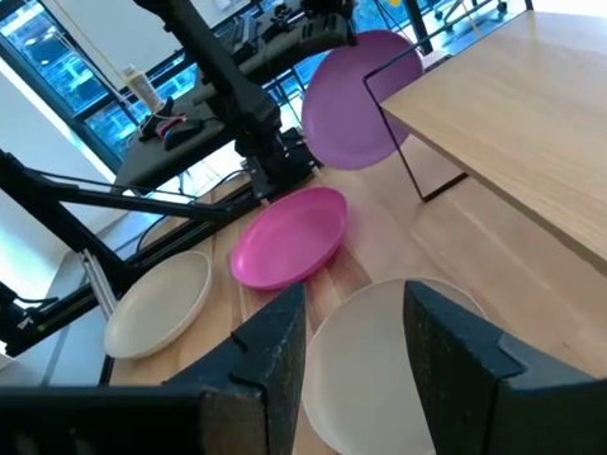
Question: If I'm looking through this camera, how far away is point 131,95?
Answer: ~127.0 in

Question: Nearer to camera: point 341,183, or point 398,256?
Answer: point 398,256

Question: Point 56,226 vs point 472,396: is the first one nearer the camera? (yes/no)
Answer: no

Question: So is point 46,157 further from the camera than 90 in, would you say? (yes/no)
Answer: yes

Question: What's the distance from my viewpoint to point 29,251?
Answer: ~125.4 in

